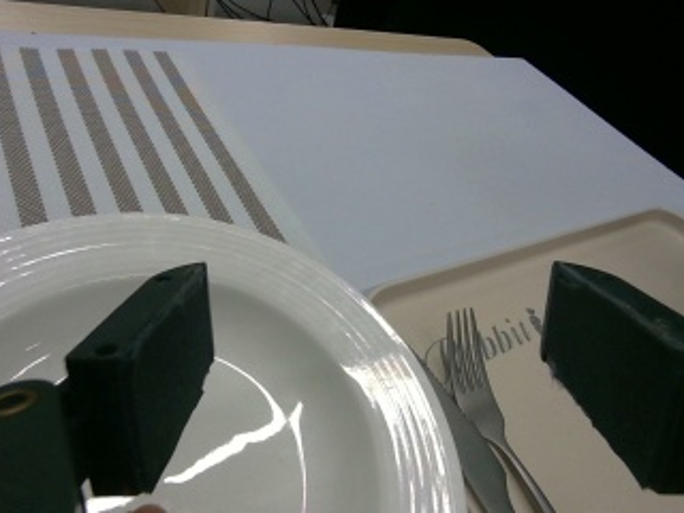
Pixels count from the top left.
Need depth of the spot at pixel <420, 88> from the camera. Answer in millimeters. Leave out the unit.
484
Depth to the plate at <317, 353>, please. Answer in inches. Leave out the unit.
7.9
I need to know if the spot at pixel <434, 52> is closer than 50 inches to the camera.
Yes.
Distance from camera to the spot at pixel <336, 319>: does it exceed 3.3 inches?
Yes.
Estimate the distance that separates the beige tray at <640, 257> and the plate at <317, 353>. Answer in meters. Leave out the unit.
0.316
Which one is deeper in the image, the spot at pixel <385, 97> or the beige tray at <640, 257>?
spot at pixel <385, 97>
